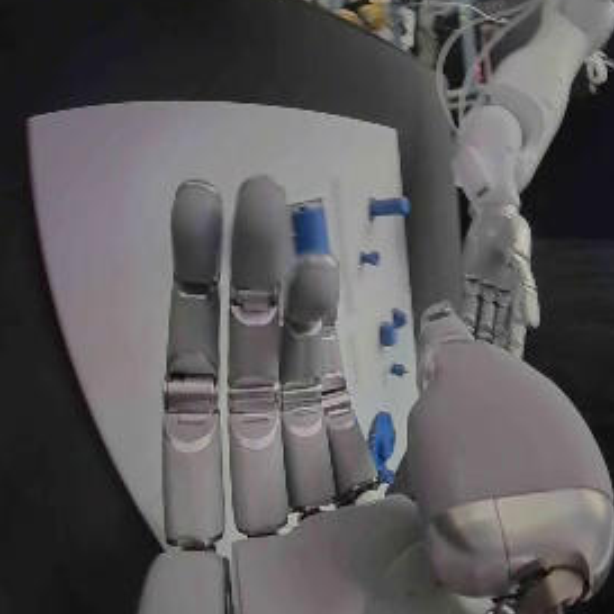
Query: Along the viewing direction, how far away is the spot at x=217, y=41, in mm?
Result: 187
Query: I'd like the distance from the camera to the spot at x=372, y=291. (Unit: mm)
Result: 347
Query: Distance from the spot at x=576, y=217 to the spot at x=383, y=21, in mm?
Result: 2332
Query: Need to know the nearer one: the spot at x=347, y=235 or the spot at x=266, y=7.
Result: spot at x=266, y=7
Query: Which is further into the scene, the spot at x=576, y=217 or the spot at x=552, y=43?
Result: spot at x=576, y=217
Query: What is the depth value of the spot at x=383, y=21, in mm?
Result: 1187
Query: Distance from the spot at x=266, y=7 to the spot at x=552, y=43, in mm?
Result: 426
